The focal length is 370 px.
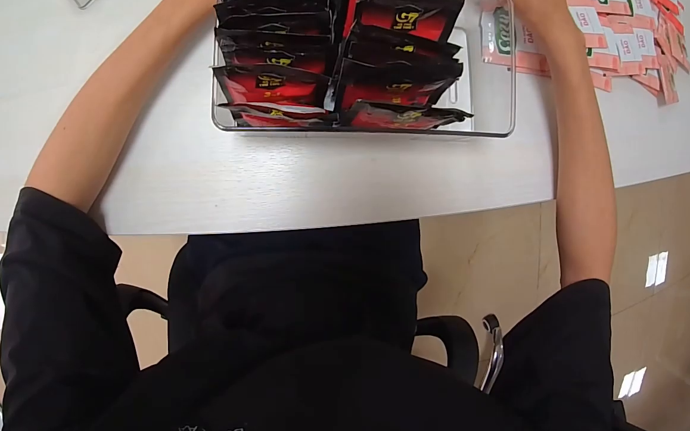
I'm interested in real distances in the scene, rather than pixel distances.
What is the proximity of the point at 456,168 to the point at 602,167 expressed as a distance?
144 millimetres

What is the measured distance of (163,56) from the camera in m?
0.234

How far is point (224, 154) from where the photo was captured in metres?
0.279

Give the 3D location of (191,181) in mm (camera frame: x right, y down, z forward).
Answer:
(-124, -25, 278)

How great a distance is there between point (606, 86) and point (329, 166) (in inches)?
12.74

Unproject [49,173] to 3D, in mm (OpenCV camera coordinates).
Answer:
(-222, -22, 209)

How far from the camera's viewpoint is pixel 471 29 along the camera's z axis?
28.9 cm

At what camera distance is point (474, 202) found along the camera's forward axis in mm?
314

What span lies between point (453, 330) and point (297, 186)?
0.387 m

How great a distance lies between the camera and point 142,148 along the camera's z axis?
0.269 m

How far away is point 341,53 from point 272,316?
0.364 metres

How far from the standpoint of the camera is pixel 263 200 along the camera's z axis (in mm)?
288

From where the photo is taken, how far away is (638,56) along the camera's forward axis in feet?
0.981

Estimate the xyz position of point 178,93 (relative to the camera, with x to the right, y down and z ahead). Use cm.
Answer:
(-13.5, -9.6, 26.3)

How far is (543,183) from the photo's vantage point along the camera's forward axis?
1.054 ft

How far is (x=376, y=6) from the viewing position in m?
0.196
